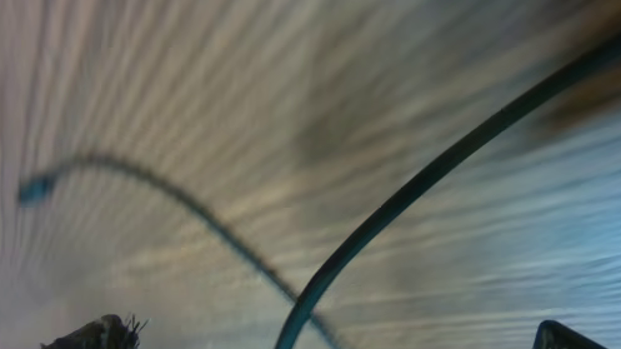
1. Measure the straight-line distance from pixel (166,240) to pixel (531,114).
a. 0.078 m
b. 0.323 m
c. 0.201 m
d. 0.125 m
c
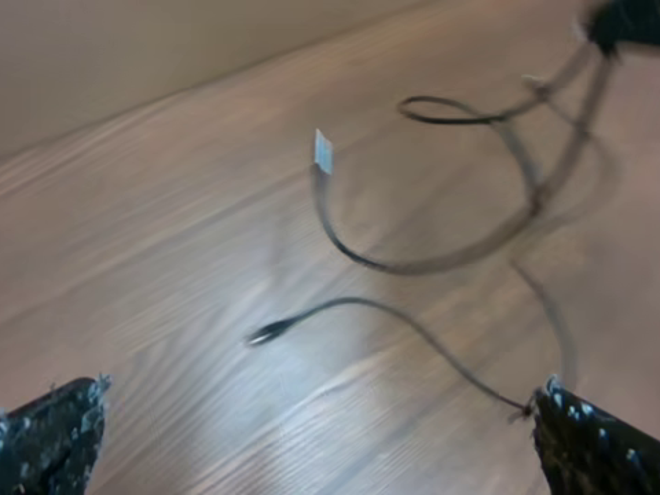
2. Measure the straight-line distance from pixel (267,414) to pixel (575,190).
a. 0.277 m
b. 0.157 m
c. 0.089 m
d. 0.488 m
d
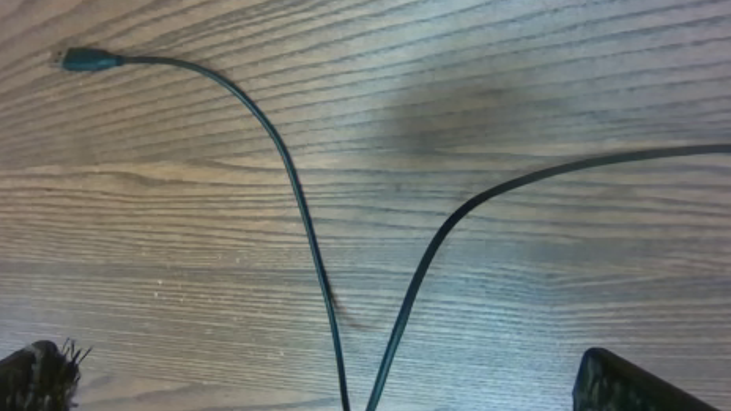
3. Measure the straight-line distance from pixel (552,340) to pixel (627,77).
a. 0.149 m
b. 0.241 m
a
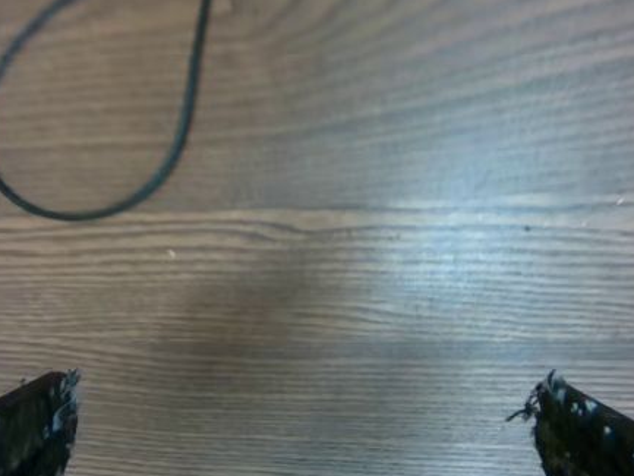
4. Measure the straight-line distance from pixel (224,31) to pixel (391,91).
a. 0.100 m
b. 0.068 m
a
